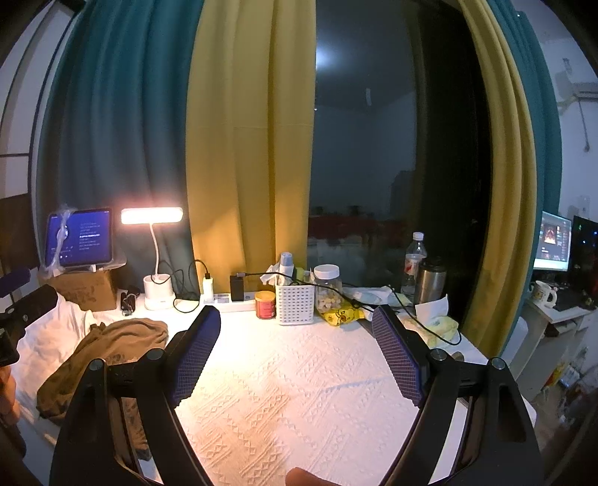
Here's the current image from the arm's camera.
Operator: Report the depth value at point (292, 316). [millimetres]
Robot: Estimated at 564 mm.
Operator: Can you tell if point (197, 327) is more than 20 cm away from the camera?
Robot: No.
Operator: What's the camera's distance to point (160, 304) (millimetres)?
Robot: It's 578 mm away.
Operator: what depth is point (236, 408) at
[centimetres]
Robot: Roughly 30.6 cm from the viewpoint.
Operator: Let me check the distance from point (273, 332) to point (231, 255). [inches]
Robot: 9.3 in or so.
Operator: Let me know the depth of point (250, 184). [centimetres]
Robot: Looks like 58.5 cm.
